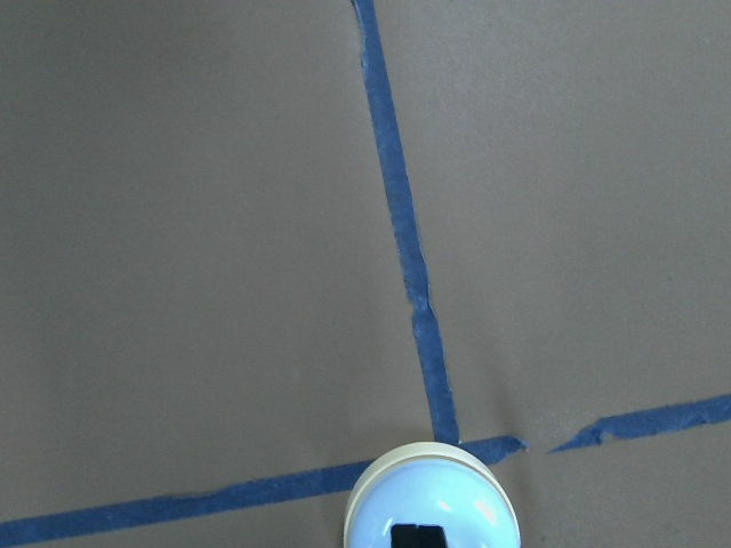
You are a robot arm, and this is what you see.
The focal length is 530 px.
how far between pixel (620, 360) and the bell seen at (433, 485)
Use centimetres. Roughly is fine.
=> Around 9cm.
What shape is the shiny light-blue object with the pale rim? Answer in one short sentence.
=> It looks round.
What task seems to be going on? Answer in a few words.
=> Unclear, perhaps reaching for the light-blue object
Tell me the distance from the camera to the bell seen at (433, 485). Use centimetres. Roughly is fine.
=> Looks like 18cm.
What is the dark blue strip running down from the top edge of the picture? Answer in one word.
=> Tape
How far off is pixel (2, 284) from pixel (270, 445) (centimetres)? Roughly is fine.
=> Straight line: 13cm.
